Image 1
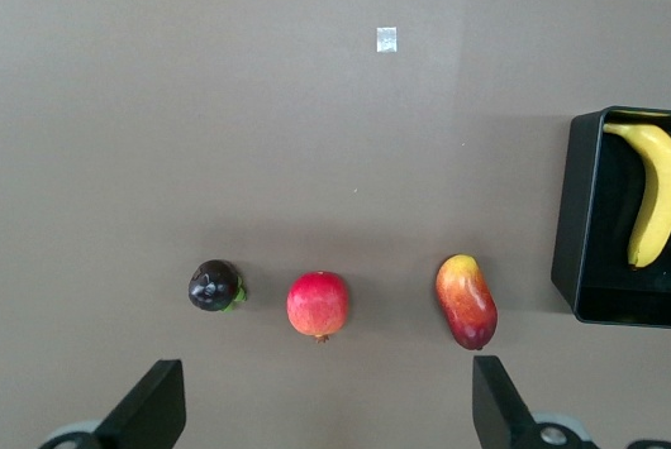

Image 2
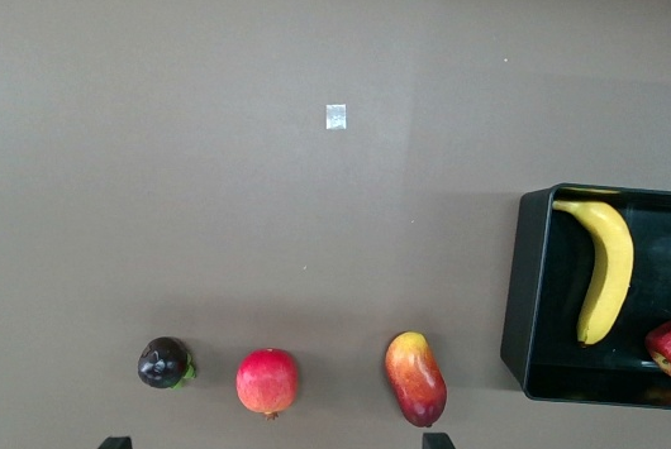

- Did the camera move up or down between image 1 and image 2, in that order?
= up
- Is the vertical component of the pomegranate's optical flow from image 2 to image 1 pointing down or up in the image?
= up
